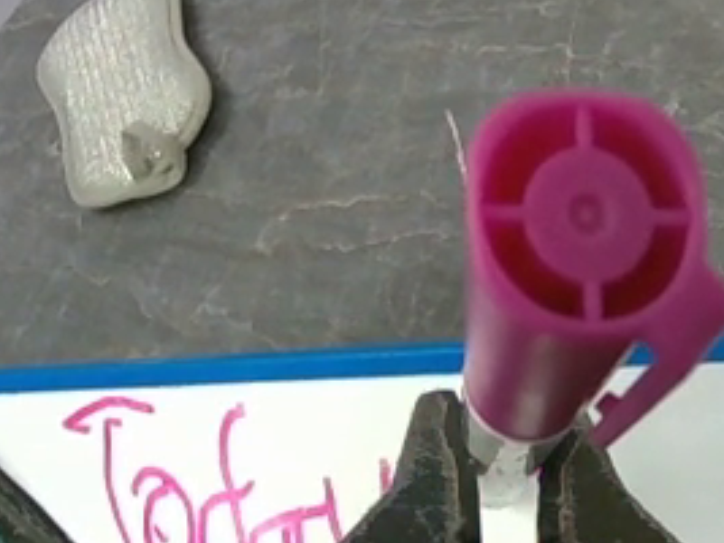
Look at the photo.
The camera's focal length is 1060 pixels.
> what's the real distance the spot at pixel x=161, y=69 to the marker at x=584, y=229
Best guess: 50.9 centimetres.
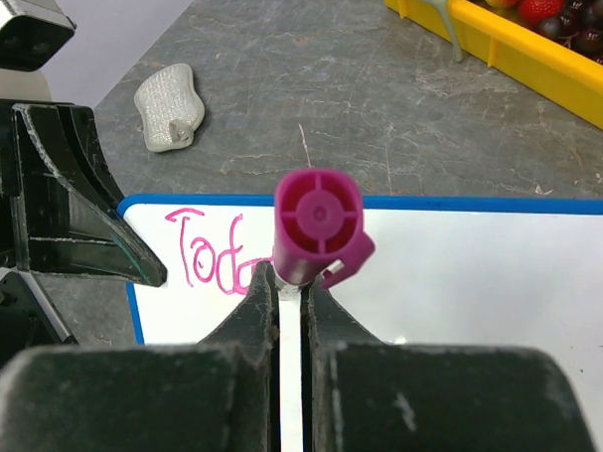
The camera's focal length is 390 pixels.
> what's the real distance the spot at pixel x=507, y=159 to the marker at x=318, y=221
Best guess: 32.5 centimetres.
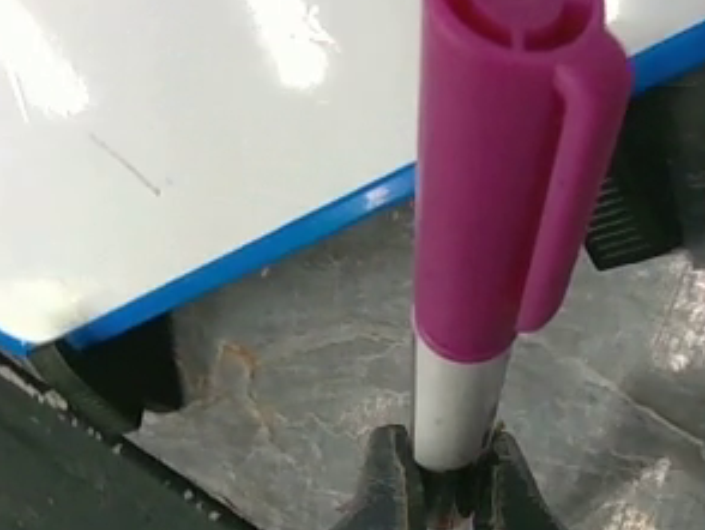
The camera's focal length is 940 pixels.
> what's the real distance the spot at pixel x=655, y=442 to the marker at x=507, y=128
Best guess: 12.3 centimetres.
